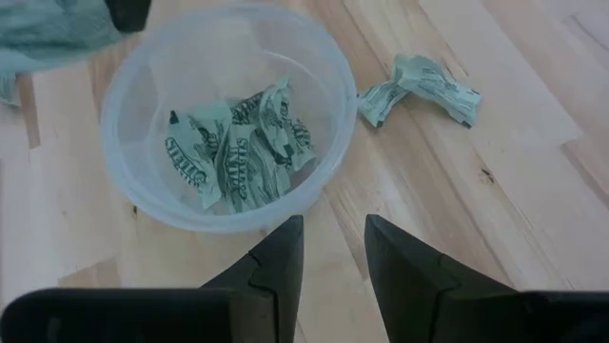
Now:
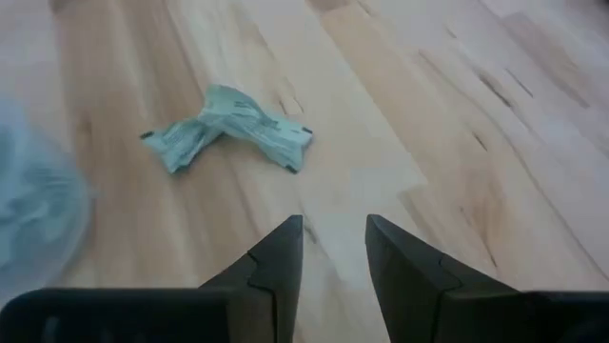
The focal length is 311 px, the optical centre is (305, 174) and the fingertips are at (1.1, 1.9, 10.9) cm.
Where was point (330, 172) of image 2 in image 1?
[499, 127]
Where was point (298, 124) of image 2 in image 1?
[467, 87]
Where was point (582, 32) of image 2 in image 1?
out of view
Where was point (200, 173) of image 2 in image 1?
[391, 126]
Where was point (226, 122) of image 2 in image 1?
[421, 86]
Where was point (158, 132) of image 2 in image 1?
[362, 94]
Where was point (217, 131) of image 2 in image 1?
[404, 93]
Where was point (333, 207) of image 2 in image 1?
[505, 155]
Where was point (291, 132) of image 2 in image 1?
[467, 94]
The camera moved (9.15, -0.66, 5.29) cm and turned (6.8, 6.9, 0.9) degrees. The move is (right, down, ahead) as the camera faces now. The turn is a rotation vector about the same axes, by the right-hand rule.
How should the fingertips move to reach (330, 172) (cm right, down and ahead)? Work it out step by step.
Same point in image 1: (499, 127)
Lens distortion: small
With the camera's turn undone = (499, 127) rotated by (-6.8, -6.9, -0.9) degrees = (448, 164)
Disparity in x = 448 - 330 = 118 px
Pixels from centre = 448 - 305 = 143 px
Depth = (focal length * move right - pixels from centre * move ahead) / disparity = (311 * 9.15 - 143 * 5.29) / 118 = (2845.65 - 756.47) / 118 = 2089.18 / 118 = 17.7 cm
Right of the camera = (x - centre x) * depth / focal length = (330 - 305) * 17.7 / 311 = 1.4 cm
Down from the camera = (y - centre y) * depth / focal length = (172 - 174) * 17.7 / 311 = -0.1 cm
From the fingertips = (right, down, depth) - fingertips = (1.4, -0.1, 17.7) - (1.1, 1.9, 10.9) = (0.3, -2.0, 6.8) cm
Is that point where the fingertips would close? no
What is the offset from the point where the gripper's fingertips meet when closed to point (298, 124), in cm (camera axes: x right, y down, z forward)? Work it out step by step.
Same point in image 1: (467, 87)
Lens distortion: small
With the camera's turn undone = (467, 87) rotated by (-6.8, -6.9, -0.9) degrees = (418, 127)
Disparity in x = 418 - 298 = 120 px
Pixels from centre = 418 - 305 = 113 px
Depth = (focal length * move right - pixels from centre * move ahead) / disparity = (311 * 9.15 - 113 * 5.29) / 120 = (2845.65 - 597.77) / 120 = 2247.88 / 120 = 18.7 cm
Right of the camera = (x - centre x) * depth / focal length = (298 - 305) * 18.7 / 311 = -0.4 cm
Down from the camera = (y - centre y) * depth / focal length = (124 - 174) * 18.7 / 311 = -3.0 cm
From the fingertips = (right, down, depth) - fingertips = (-0.4, -3.0, 18.7) - (1.1, 1.9, 10.9) = (-1.5, -4.9, 7.8) cm
Is that point where the fingertips would close? no
